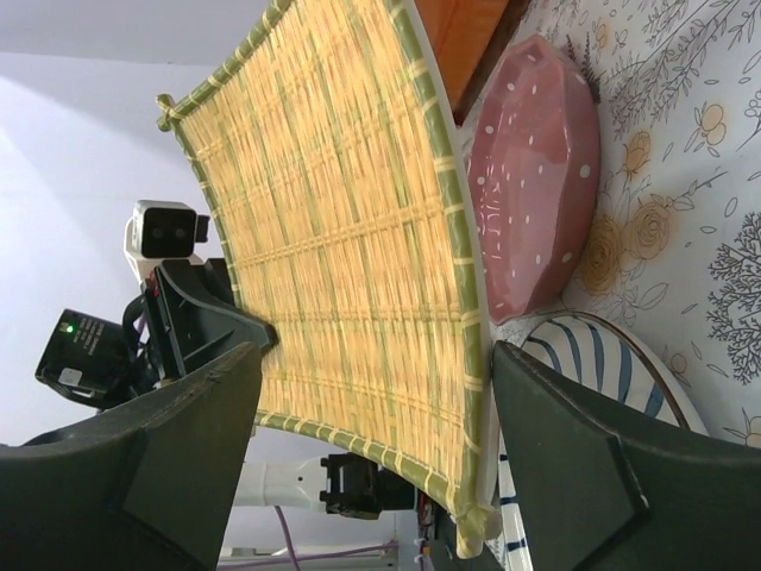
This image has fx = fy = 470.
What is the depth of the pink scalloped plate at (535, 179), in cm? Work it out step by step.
Physical span ≈ 17.1 cm
Edge pixels: (533, 35), (533, 311)
Apparent span = 311 - 35 = 276 px
Distance = focal length · physical span / apparent span = 470 · 17.1 / 276 = 29.1 cm
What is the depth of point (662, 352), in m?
0.201
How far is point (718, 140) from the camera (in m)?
0.174
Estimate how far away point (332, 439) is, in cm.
23.1
